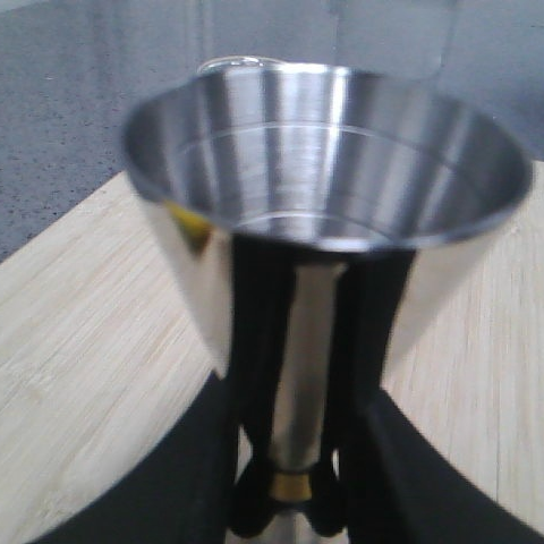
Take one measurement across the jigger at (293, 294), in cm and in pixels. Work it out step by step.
Physical span ≈ 7.9 cm
Opposite edges: (293, 518), (294, 64)
Apparent span = √((294 - 293)² + (518 - 64)²) = 454 px
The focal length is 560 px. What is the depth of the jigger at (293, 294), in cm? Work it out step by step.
Distance = focal length · physical span / apparent span = 560 · 7.9 / 454 = 9.7 cm
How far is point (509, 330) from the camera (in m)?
0.213
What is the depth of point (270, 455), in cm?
9.0
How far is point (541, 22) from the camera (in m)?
0.733
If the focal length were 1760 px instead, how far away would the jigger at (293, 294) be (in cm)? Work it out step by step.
Distance = focal length · physical span / apparent span = 1760 · 7.9 / 454 = 30.6 cm
